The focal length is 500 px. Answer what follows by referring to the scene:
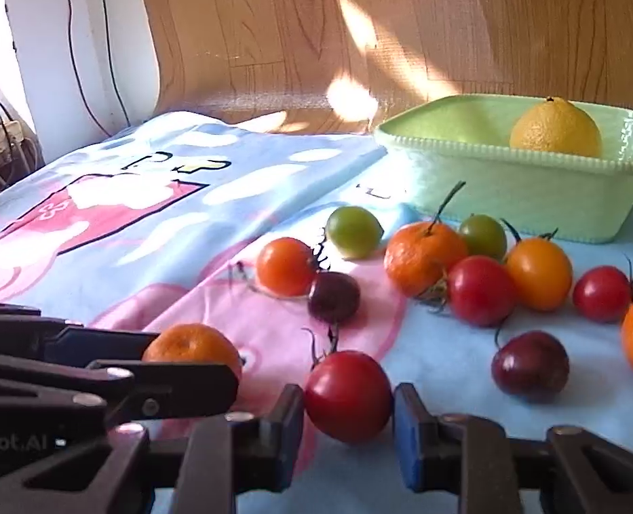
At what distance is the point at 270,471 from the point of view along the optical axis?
94 millimetres

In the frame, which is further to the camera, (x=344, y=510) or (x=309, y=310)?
(x=309, y=310)

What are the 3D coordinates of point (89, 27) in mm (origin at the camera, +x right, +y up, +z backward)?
(-381, 383, -720)

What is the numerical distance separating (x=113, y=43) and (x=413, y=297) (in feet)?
2.344

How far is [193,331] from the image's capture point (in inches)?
7.20

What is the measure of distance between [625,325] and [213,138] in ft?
1.576

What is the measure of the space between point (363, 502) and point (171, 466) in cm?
8.2

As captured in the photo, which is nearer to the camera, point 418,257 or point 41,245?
point 418,257

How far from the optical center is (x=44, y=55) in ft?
2.238

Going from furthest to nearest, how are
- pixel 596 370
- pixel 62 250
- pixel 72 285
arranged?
pixel 62 250 → pixel 72 285 → pixel 596 370

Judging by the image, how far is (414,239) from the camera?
0.757 ft

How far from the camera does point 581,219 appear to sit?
0.821ft

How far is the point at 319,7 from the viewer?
51.1 centimetres

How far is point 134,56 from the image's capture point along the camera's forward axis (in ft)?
2.334

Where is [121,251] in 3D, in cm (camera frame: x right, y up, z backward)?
(-13.5, 0.4, -33.3)

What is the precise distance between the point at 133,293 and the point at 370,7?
1.226 feet

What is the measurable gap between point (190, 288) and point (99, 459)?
0.201 metres

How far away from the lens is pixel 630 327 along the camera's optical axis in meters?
0.164

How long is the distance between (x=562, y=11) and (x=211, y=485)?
456 millimetres

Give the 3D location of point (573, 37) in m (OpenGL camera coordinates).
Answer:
(0.226, 0.199, -0.380)

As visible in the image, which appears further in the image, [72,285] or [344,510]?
[72,285]

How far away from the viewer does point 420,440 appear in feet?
0.312

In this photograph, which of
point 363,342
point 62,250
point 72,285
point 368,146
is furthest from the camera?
point 368,146
